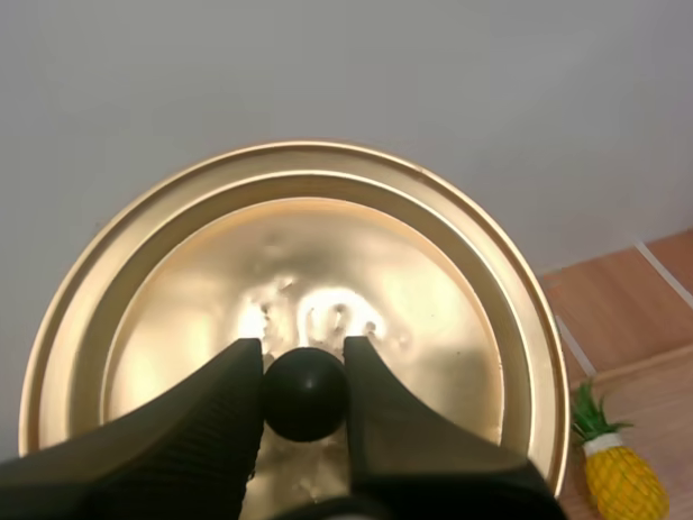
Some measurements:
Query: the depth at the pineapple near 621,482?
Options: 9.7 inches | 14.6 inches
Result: 14.6 inches
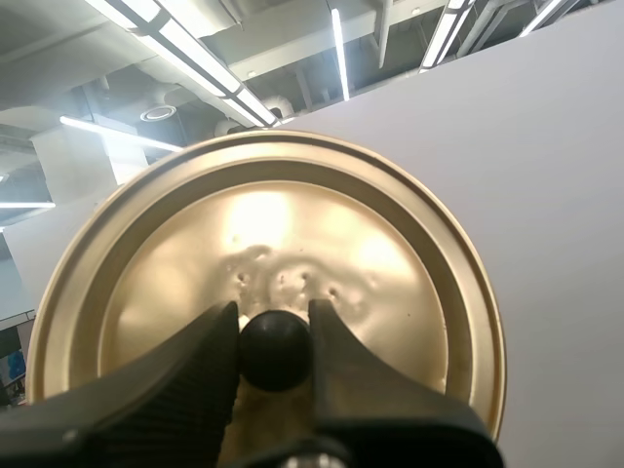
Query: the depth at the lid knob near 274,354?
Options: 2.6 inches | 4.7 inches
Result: 4.7 inches
